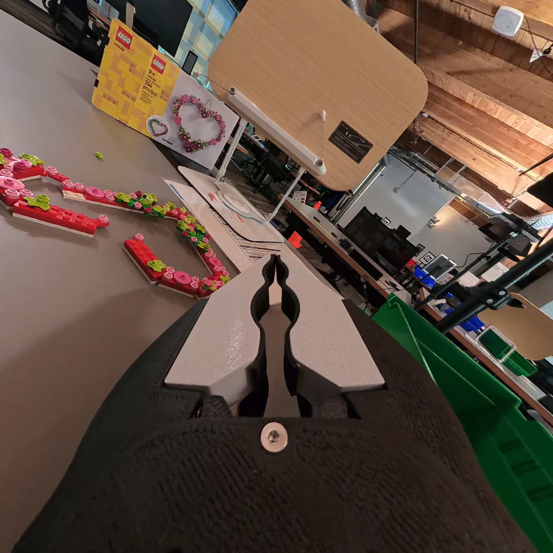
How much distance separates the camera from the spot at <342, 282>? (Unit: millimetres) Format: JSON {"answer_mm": 3166}
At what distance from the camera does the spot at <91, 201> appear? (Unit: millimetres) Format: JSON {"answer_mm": 232}
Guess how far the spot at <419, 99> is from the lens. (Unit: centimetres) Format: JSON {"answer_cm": 39.1}
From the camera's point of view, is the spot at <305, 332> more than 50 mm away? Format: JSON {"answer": true}
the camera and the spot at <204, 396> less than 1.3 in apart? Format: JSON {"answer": false}
